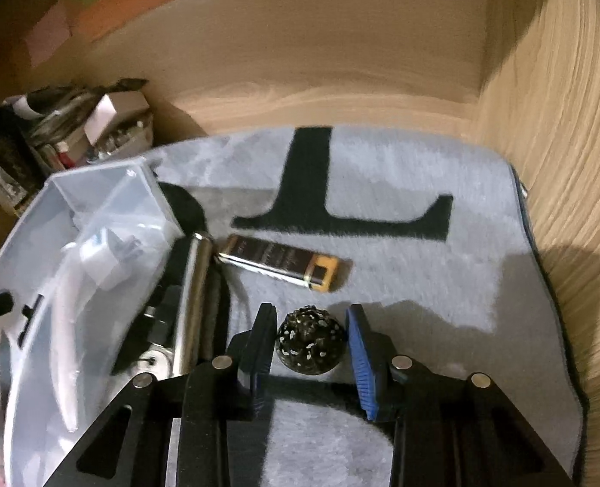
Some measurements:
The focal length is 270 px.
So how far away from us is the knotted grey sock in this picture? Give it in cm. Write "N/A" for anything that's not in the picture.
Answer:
N/A
At which pixel can you see a small dark spiky ball, and how far away, in cm? Write "N/A" for anything that's not in the picture.
Answer:
(310,342), 10.5 centimeters
